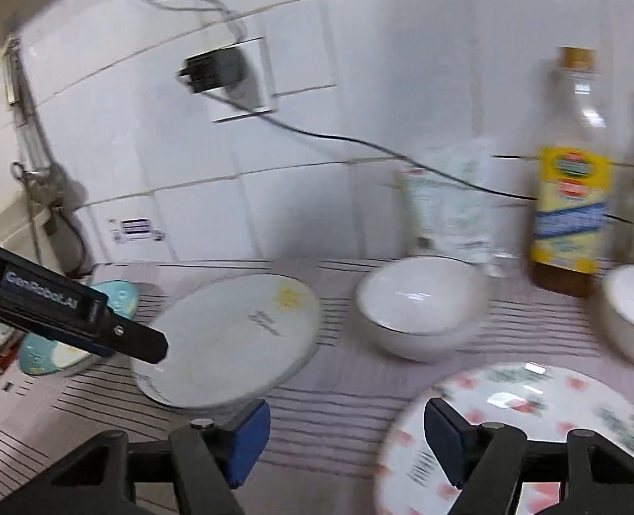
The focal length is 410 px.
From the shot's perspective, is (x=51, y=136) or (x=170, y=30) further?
(x=51, y=136)

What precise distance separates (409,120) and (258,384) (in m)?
0.317

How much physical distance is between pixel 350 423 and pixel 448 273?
6.76 inches

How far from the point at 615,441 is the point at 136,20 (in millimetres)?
681

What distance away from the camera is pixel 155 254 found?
0.644m

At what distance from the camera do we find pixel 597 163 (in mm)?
310

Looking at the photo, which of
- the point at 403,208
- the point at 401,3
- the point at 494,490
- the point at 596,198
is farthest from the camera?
the point at 403,208

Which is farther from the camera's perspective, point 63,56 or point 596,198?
point 63,56

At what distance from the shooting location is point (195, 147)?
0.532 m

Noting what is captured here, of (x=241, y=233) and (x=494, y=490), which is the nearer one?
(x=494, y=490)

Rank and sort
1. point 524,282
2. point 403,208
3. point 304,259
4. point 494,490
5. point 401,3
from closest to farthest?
1. point 494,490
2. point 401,3
3. point 524,282
4. point 403,208
5. point 304,259

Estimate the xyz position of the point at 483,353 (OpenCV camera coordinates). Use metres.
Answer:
(0.149, 0.083, 0.341)

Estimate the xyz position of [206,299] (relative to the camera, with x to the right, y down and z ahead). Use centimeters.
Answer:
(-13.2, 4.8, 48.0)

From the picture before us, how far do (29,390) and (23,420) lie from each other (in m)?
0.059

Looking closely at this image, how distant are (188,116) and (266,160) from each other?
126 millimetres

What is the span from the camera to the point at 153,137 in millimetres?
541

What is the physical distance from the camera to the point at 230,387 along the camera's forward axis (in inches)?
13.83

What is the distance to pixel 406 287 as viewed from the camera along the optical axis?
391 millimetres

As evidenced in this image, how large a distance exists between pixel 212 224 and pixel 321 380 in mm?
318

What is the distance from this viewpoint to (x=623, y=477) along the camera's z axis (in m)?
0.057

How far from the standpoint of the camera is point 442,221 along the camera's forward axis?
424 millimetres

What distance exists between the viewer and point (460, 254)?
0.429 m

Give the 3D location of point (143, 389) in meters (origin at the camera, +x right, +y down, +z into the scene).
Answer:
(-0.163, 0.117, 0.346)
